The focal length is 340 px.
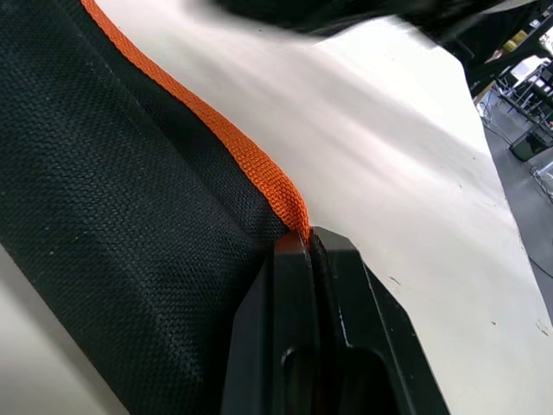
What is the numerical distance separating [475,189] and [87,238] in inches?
9.67

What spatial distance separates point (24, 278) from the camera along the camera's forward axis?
0.070 metres

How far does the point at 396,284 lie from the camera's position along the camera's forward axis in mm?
133

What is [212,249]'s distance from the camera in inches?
3.32

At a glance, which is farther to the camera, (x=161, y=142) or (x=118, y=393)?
(x=161, y=142)

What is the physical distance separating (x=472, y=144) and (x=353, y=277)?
28.7cm

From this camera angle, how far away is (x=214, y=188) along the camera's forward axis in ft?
0.329

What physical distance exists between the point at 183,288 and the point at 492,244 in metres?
0.193

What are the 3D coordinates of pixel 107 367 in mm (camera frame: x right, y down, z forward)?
(-34, 32, 67)

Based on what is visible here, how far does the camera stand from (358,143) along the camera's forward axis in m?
0.193

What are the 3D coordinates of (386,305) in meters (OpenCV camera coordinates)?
(0.021, 0.019, 0.064)

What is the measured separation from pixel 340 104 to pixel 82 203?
17.5 centimetres

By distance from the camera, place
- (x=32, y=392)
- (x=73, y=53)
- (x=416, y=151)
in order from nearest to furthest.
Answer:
(x=32, y=392)
(x=73, y=53)
(x=416, y=151)

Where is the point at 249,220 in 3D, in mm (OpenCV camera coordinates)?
(-8, 4, 98)

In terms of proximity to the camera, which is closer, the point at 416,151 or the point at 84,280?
the point at 84,280

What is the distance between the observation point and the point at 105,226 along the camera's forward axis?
71 mm

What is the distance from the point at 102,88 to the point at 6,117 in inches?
0.87

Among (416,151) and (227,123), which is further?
(416,151)

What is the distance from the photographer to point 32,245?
0.070m

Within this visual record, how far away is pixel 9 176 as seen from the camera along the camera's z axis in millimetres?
70

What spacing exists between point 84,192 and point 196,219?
0.026 meters

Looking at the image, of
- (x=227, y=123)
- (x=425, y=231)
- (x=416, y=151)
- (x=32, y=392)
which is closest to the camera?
(x=32, y=392)

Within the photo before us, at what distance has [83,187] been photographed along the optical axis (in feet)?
0.238
